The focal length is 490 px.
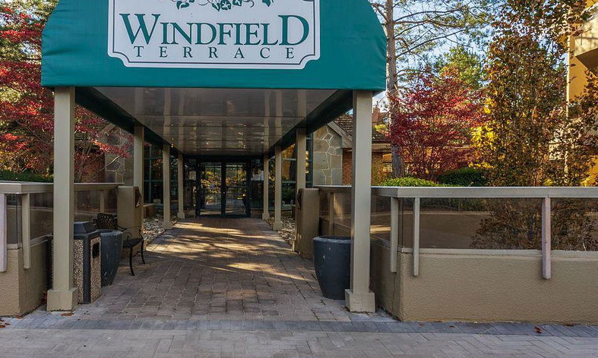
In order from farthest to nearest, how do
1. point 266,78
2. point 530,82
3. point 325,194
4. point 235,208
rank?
1. point 235,208
2. point 325,194
3. point 530,82
4. point 266,78

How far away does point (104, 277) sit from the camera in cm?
746

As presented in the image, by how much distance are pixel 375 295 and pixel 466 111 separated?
40.2 ft

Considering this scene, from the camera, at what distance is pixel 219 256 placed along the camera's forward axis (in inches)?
430

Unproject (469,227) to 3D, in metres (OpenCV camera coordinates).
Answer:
(2.01, 0.56, 6.44)

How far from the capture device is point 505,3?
7.98 metres

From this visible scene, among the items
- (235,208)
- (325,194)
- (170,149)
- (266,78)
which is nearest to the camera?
(266,78)

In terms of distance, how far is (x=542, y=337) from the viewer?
612 cm

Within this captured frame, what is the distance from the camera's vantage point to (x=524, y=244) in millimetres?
6575

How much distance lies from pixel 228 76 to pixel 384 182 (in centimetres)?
1367

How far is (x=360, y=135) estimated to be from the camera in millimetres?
6725

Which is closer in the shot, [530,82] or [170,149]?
[530,82]

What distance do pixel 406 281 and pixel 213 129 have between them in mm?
7204

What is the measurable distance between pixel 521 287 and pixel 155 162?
1433 centimetres

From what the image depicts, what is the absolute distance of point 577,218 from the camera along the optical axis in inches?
261

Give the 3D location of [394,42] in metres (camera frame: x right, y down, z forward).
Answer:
(3.49, -5.28, 19.24)

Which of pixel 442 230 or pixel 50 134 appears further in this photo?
pixel 50 134

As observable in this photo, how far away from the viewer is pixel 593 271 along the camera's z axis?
6651mm

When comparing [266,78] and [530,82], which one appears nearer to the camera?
[266,78]

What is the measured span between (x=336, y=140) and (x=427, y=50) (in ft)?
21.1

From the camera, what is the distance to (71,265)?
20.5ft

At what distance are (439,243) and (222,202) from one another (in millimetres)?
16503

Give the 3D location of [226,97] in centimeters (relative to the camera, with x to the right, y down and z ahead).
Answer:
(-121, -133, 774)
